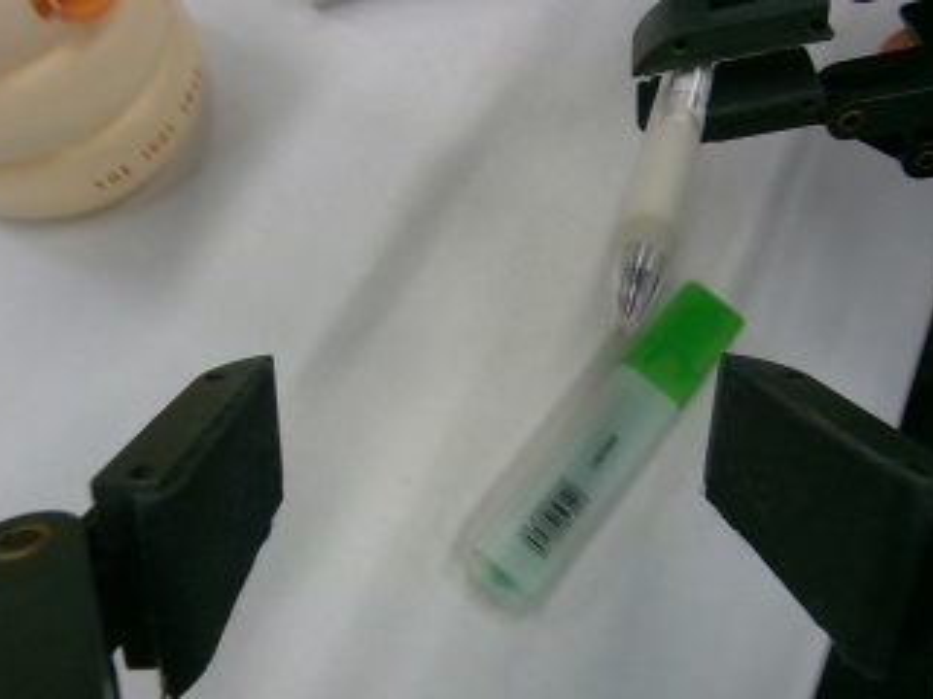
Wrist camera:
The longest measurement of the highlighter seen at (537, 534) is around 11.9 cm.
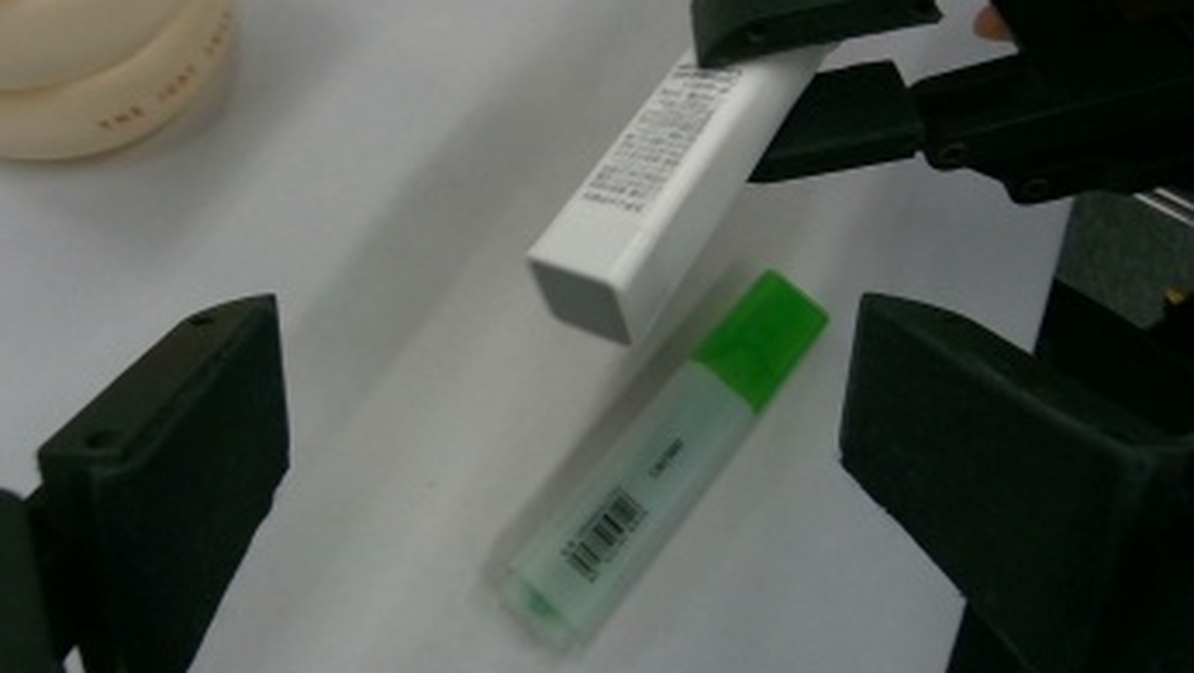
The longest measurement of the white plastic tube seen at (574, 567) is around 11.9 cm.
